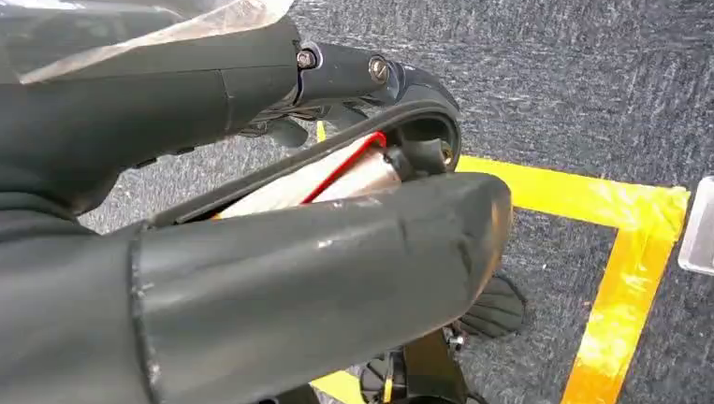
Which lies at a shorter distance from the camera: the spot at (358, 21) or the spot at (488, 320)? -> the spot at (488, 320)
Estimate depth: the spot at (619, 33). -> Its depth is about 20.6 inches.
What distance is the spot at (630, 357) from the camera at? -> It's roughly 20.9 inches from the lens.
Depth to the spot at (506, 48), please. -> Close to 23.2 inches.
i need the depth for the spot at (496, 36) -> It's 23.4 inches away.
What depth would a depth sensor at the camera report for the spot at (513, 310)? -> Around 23.3 inches.
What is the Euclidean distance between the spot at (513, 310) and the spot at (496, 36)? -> That's roughly 16.0 inches.
